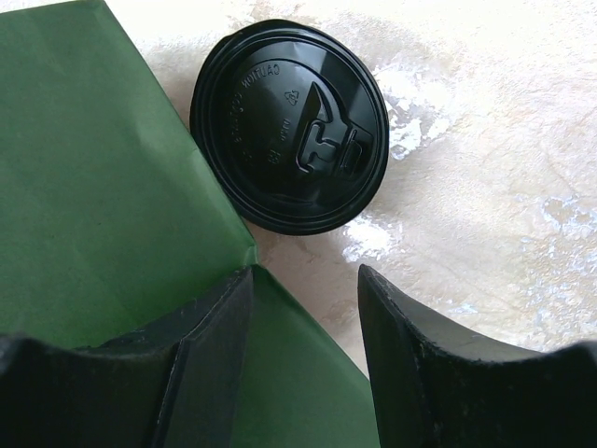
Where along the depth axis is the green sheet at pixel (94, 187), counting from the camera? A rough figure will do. about 14 centimetres
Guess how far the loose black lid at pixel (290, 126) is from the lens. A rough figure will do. about 17 centimetres
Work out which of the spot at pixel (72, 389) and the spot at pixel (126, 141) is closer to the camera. the spot at pixel (72, 389)
